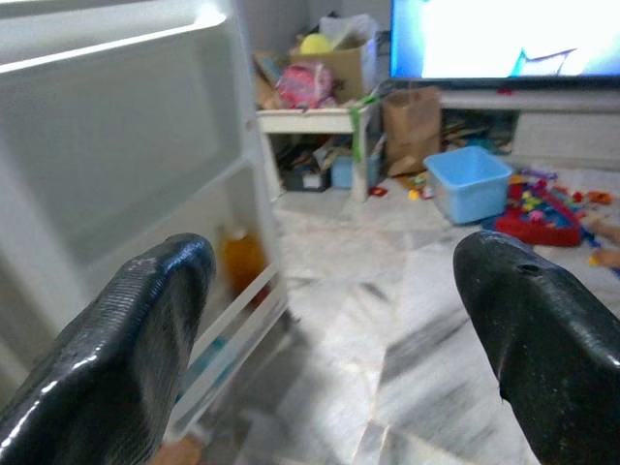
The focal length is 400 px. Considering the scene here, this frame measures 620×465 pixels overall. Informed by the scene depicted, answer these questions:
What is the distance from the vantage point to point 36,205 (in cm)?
37.2

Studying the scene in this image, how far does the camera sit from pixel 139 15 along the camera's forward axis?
427 mm

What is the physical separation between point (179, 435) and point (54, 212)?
0.418 meters

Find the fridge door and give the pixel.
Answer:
(127,165)

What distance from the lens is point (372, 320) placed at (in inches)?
46.00

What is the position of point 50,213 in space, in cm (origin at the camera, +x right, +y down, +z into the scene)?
(-25.8, -1.9, 38.9)

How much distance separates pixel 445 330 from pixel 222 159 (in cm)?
79.9

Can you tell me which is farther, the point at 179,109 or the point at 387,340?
the point at 387,340

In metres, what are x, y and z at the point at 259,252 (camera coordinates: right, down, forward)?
(-0.103, 0.039, 0.785)

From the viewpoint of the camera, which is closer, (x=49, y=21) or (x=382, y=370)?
(x=49, y=21)

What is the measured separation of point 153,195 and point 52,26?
227 millimetres

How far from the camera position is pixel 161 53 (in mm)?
468

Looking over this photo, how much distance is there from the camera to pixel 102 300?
0.214 ft

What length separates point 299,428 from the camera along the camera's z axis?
918 millimetres

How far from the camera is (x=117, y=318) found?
2.42 inches

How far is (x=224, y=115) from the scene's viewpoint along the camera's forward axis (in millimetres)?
634

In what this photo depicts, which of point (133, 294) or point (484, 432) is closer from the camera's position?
point (133, 294)

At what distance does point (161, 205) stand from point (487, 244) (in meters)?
0.517
